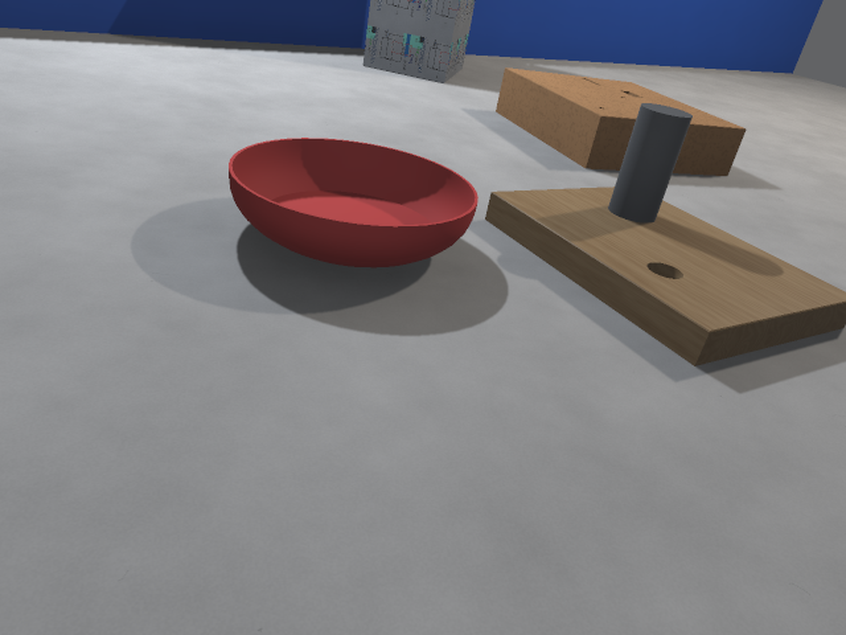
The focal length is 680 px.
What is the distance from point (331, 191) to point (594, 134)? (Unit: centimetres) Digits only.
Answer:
23.6
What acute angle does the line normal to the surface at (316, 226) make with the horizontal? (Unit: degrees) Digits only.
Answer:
4
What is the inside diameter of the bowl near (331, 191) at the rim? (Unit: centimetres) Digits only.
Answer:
11.2
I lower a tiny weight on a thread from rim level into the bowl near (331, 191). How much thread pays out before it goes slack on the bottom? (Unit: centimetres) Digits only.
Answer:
2.4
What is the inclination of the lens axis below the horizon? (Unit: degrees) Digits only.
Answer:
29
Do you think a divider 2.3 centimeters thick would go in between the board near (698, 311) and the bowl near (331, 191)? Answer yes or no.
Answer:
yes
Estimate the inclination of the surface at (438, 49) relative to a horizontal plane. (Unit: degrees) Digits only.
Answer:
90
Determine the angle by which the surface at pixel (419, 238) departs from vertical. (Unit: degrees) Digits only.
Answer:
8
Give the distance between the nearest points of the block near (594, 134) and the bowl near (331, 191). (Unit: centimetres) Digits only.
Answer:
19.6
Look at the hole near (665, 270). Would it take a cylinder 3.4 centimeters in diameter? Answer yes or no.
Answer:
no
